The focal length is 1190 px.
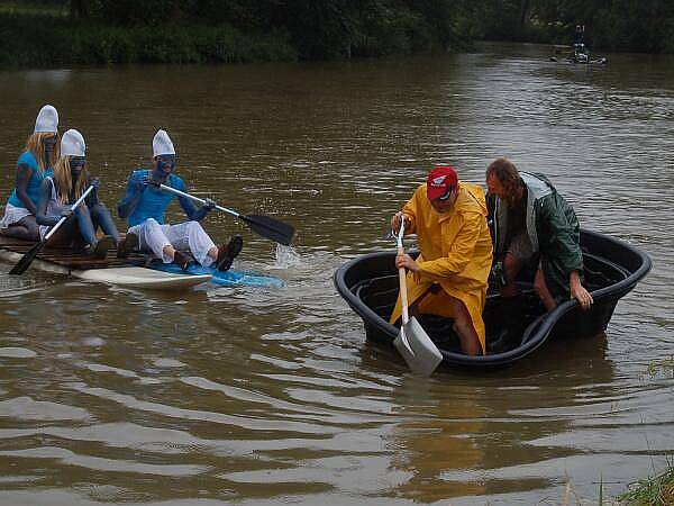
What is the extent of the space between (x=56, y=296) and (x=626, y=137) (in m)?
14.0

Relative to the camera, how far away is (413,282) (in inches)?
313

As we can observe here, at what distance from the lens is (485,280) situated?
300 inches

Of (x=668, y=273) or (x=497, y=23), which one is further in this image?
(x=497, y=23)

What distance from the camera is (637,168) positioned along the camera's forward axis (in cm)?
1716

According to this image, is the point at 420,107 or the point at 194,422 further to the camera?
the point at 420,107

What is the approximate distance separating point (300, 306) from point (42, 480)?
401 cm

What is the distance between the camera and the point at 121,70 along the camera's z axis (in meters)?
34.5

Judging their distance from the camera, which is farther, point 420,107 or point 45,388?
point 420,107

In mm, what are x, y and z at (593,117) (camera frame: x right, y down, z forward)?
(5336, -2814, 24688)

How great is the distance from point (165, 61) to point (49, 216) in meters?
29.4

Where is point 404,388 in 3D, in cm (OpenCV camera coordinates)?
(41, 82, 718)

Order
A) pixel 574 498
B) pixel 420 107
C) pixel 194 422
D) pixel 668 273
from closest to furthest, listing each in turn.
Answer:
1. pixel 574 498
2. pixel 194 422
3. pixel 668 273
4. pixel 420 107

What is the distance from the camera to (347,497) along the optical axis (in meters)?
5.32

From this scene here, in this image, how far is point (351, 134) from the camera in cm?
2105

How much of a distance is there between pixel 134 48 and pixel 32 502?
3414 cm

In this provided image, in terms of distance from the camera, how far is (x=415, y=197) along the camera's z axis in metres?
7.82

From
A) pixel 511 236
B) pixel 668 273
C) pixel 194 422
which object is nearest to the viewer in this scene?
pixel 194 422

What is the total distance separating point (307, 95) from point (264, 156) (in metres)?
11.3

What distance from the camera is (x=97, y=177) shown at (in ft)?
49.6

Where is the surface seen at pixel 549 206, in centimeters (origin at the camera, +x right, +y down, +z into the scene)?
(139, -30, 773)

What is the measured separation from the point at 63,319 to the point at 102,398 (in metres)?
2.08

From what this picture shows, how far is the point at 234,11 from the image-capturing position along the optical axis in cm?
4444
